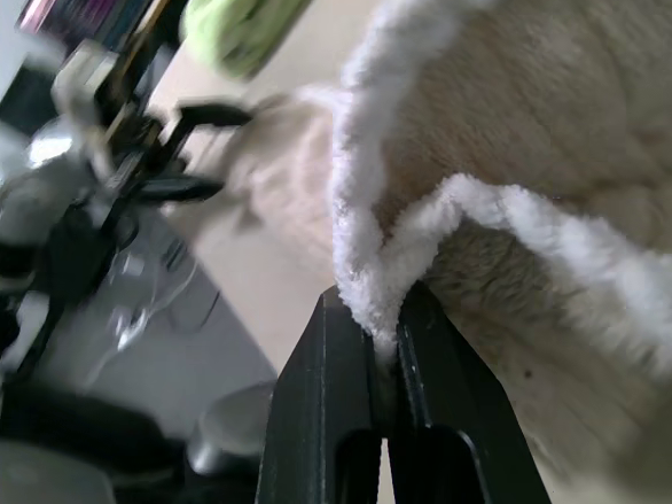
[request] Checking: how far is the point at x=430, y=252 from my camera right now? Report lengths in mm.
[reply] Roughly 72 mm from the viewpoint.
[request] dist the point at x=387, y=347 to the point at x=117, y=195? Report lengths in mm.
[reply] That's roughly 330 mm.
[request] What's the depth to the point at x=387, y=347? Report lengths in mm.
[reply] It's 68 mm away.
